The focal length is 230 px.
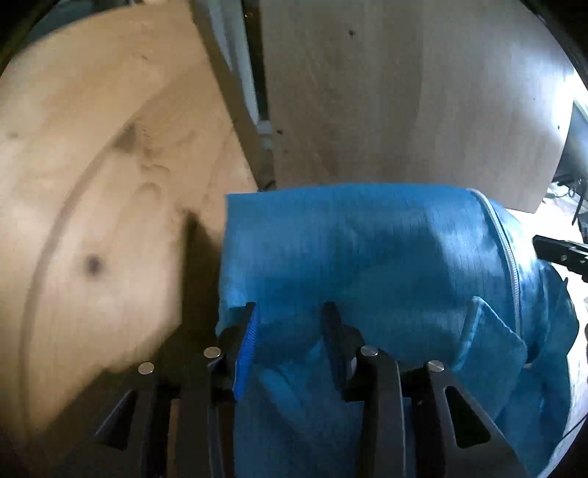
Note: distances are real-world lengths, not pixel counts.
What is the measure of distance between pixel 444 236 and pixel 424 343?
0.06 meters

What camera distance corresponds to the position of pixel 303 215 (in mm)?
118

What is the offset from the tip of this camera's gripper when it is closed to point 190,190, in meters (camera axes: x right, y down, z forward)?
(-0.064, -0.072, 0.002)

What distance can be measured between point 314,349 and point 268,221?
70 millimetres

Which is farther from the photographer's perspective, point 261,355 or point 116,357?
point 261,355

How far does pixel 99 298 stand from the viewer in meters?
0.07

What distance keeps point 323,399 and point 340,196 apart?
0.10 meters

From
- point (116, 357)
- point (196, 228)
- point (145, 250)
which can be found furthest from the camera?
point (196, 228)

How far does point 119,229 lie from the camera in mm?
79

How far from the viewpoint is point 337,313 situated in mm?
98

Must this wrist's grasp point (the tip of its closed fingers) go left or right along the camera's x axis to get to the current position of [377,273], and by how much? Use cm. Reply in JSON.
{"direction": "right", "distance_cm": 4.4}

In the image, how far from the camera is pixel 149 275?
3.86 inches

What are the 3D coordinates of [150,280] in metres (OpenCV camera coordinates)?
(-0.071, 0.017, 0.098)

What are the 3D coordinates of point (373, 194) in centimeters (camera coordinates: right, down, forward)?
(4.7, -3.0, 11.9)

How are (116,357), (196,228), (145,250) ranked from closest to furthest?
(116,357) < (145,250) < (196,228)

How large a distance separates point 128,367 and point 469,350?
16.8 centimetres

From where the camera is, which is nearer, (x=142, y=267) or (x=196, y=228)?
(x=142, y=267)

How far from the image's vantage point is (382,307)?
0.332 feet

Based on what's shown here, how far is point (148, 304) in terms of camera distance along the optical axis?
0.311 ft

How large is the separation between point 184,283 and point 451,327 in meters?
0.15

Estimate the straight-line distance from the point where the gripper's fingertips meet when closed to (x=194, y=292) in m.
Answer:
0.06

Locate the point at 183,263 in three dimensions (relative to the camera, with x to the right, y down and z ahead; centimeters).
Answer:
(-6.4, 0.9, 12.6)

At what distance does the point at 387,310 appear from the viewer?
100mm

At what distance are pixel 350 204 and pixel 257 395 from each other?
0.11m

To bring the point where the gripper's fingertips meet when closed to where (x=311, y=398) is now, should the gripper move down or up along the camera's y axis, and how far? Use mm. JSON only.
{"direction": "down", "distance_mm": 35}

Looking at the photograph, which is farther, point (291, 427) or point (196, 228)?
point (196, 228)

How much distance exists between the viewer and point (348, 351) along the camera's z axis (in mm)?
75
